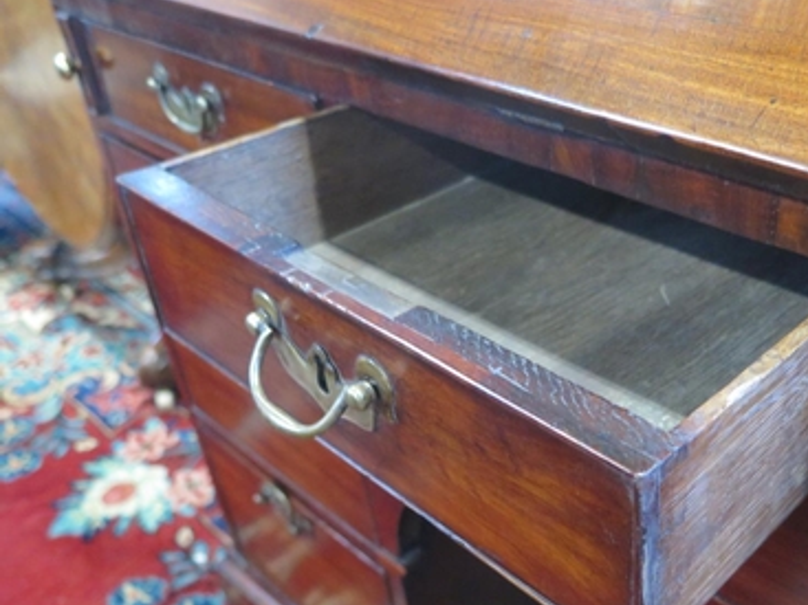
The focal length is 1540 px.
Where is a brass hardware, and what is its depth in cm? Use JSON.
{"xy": [313, 377], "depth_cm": 67.0}
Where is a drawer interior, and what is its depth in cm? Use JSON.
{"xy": [525, 256], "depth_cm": 78.9}
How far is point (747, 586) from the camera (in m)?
0.764
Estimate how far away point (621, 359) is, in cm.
70.3
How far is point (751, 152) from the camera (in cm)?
61.0
